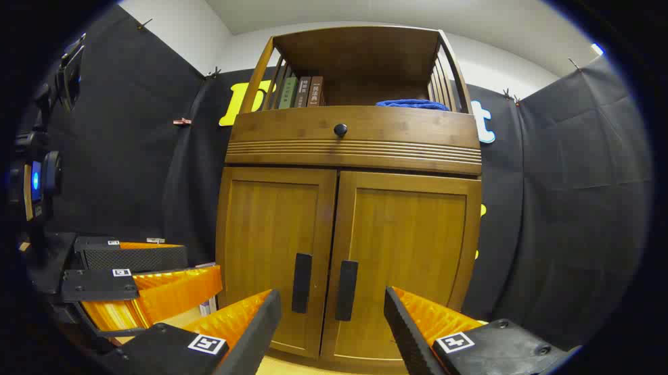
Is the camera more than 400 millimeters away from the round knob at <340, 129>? nope
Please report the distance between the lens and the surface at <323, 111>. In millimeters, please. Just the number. 311
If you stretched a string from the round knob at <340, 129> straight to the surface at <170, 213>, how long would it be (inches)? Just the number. 36.6
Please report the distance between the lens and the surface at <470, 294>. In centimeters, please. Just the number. 78.2
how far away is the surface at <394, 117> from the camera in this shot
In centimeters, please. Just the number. 28.4
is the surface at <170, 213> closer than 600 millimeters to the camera nope
